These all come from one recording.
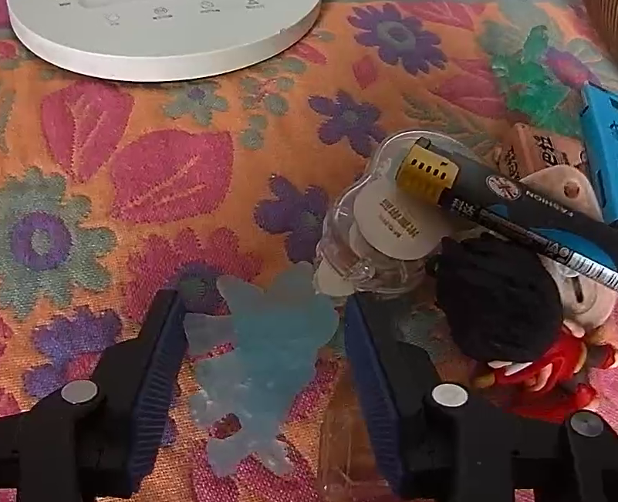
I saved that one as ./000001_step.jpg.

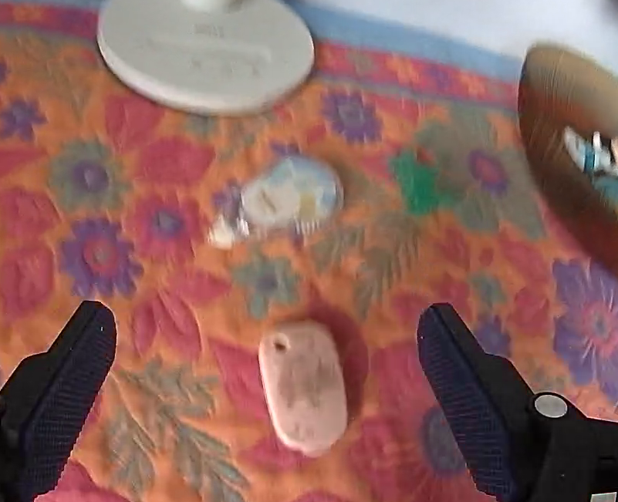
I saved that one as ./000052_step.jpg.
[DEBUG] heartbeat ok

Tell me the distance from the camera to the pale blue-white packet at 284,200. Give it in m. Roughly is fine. 0.23 meters.
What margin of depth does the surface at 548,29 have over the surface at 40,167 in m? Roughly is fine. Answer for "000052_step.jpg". 0.25 meters.
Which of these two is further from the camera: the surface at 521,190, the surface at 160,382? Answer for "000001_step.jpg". The surface at 521,190.
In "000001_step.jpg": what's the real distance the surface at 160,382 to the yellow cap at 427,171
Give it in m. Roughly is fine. 0.08 meters.
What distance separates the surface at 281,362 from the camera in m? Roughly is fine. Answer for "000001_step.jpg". 0.12 meters.
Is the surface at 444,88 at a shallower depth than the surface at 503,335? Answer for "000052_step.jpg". No.
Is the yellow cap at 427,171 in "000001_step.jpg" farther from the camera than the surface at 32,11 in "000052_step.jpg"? No.
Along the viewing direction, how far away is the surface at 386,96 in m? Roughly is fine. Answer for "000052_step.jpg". 0.33 meters.
